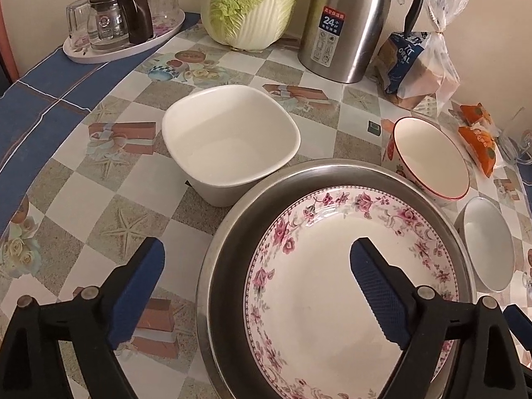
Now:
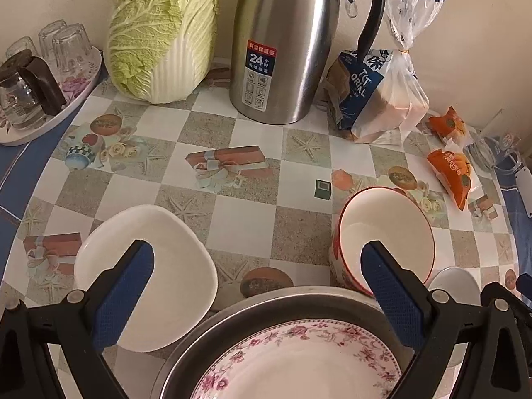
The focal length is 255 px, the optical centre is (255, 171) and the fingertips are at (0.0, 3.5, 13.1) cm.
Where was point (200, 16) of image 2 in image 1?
out of view
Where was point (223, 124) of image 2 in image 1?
[293, 72]
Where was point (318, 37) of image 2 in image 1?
[375, 14]
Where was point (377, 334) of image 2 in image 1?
[430, 223]
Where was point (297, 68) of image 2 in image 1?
[356, 36]
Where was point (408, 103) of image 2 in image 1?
[443, 73]
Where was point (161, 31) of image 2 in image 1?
out of view
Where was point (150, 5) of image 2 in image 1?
out of view
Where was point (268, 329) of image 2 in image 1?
[342, 187]
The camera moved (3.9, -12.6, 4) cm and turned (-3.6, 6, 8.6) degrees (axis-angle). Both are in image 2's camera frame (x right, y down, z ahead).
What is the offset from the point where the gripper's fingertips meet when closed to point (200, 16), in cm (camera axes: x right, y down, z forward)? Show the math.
Match in image 1: out of view, so can't triangulate
Depth: about 24.3 cm
Right of the camera: about -6.2 cm
Down from the camera: about -17.4 cm
Offset = (right, down, depth) - fingertips = (-6.2, -17.4, 24.3) - (0.0, 3.5, 13.1) = (-6.2, -20.9, 11.2) cm
Would the fingertips close on that exact spot? no
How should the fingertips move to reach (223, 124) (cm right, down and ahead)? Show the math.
Match in image 1: (293, 72)
Lens distortion: too large to triangulate
Depth: about 34.4 cm
Right of the camera: about -4.5 cm
Down from the camera: about -6.4 cm
Offset = (right, down, depth) - fingertips = (-4.5, -6.4, 34.4) - (0.0, 3.5, 13.1) = (-4.5, -9.9, 21.3) cm
Would the fingertips close on that exact spot? no
